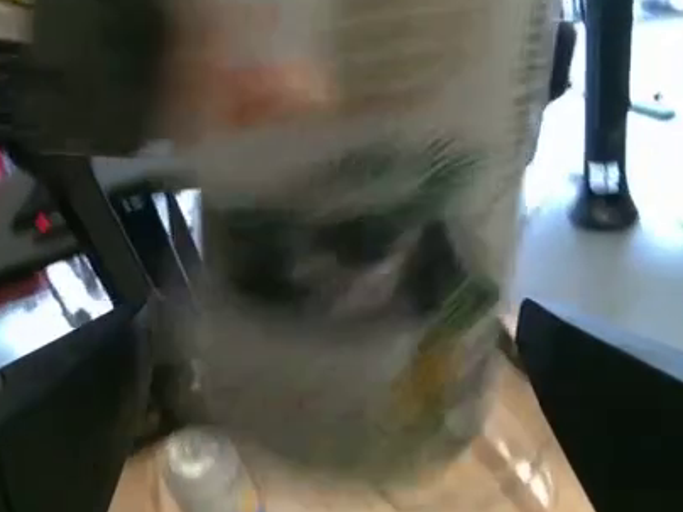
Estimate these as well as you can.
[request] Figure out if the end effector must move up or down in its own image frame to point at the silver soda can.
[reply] Down
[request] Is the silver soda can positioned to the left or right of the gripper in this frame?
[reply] Left
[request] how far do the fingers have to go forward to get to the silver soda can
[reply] 0.254 m
